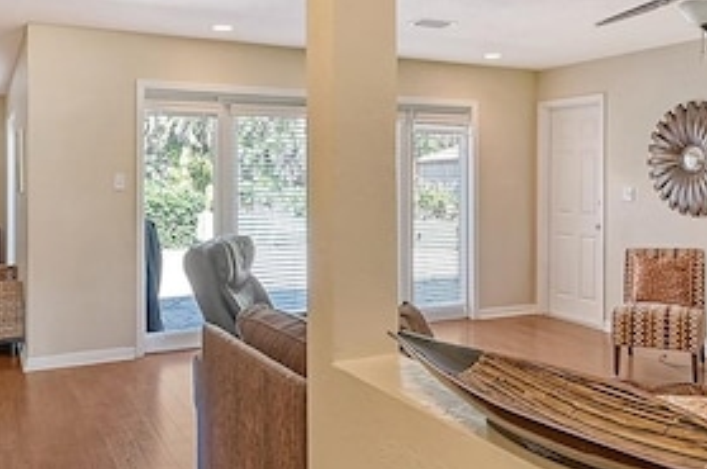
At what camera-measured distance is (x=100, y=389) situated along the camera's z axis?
4.69 m

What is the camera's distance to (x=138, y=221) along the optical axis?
5470mm

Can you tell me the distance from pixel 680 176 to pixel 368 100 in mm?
5165

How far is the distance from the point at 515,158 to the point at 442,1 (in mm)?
3003

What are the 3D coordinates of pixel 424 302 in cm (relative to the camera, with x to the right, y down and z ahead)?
(64, 60, 683)

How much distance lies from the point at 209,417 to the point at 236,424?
0.31 meters

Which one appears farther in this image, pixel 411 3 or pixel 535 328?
pixel 535 328

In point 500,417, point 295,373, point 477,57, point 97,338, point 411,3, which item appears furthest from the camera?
point 477,57

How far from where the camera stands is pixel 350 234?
47.2 inches

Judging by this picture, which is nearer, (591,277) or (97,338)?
(97,338)

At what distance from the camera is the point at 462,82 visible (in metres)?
6.81

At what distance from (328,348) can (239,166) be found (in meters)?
4.85

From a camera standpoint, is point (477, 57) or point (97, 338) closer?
point (97, 338)

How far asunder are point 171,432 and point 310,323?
2881 millimetres

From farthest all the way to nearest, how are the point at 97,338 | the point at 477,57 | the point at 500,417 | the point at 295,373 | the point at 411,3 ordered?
the point at 477,57 > the point at 97,338 > the point at 411,3 > the point at 295,373 > the point at 500,417

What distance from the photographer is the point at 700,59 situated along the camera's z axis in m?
5.50

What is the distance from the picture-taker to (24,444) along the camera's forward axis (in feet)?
12.1

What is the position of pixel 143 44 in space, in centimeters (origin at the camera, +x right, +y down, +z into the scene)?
(-158, -143, 542)

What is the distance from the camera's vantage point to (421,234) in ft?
22.5

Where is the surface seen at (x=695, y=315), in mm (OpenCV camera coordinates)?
(2157, 496, 4797)

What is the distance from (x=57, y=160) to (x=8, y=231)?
11.2 ft

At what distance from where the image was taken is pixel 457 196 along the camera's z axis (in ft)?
22.8

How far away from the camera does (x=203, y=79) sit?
565cm
